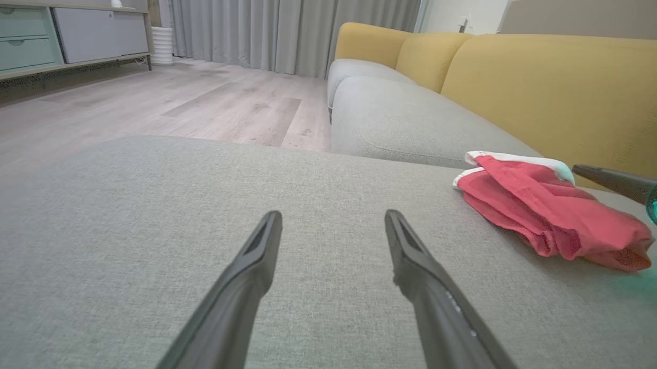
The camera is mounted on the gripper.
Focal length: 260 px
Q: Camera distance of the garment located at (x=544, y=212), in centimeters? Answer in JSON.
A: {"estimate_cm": 22.6}
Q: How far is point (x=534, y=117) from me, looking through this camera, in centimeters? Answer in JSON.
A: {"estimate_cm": 82.3}
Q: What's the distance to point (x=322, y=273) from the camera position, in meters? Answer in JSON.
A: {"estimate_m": 0.193}
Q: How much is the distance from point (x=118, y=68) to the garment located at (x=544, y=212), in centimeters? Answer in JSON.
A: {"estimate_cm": 325.4}
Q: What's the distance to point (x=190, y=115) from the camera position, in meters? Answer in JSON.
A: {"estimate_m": 1.558}
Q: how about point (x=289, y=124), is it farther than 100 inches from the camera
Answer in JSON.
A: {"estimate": false}
